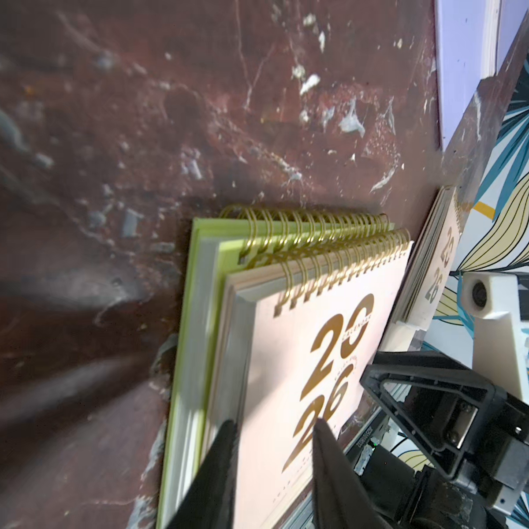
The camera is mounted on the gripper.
Seen from the gripper's frame, the fingertips reach the lime green calendar at [182, 366] by moving 3.2 cm left, 1.2 cm up and 1.4 cm forward.
